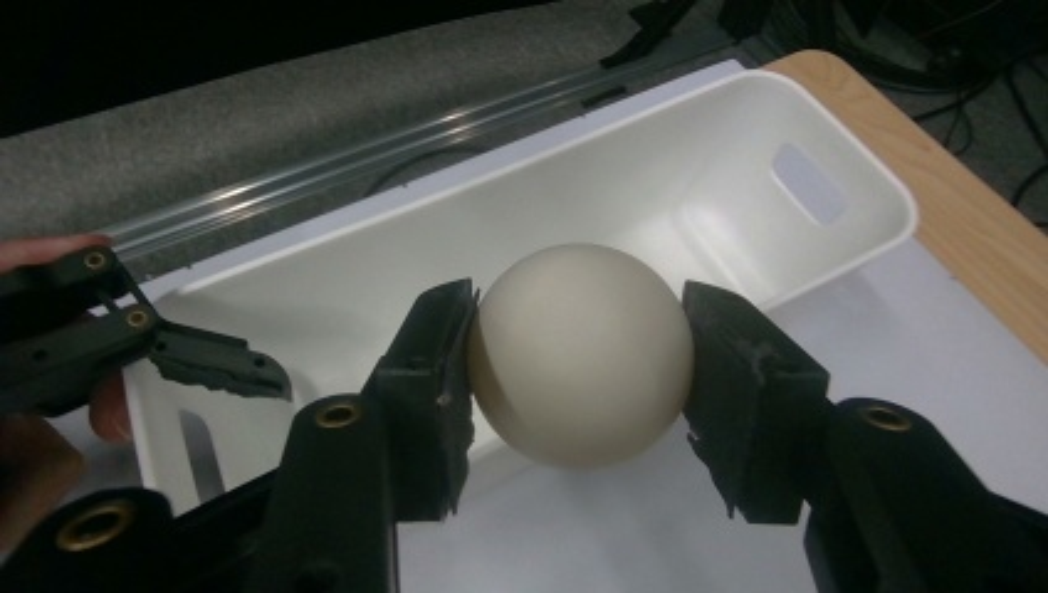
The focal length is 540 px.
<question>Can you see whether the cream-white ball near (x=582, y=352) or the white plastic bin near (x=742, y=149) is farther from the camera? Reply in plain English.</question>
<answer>The white plastic bin is the more distant one.</answer>
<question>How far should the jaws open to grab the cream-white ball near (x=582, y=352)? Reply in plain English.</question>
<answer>About 3.8 cm across.</answer>
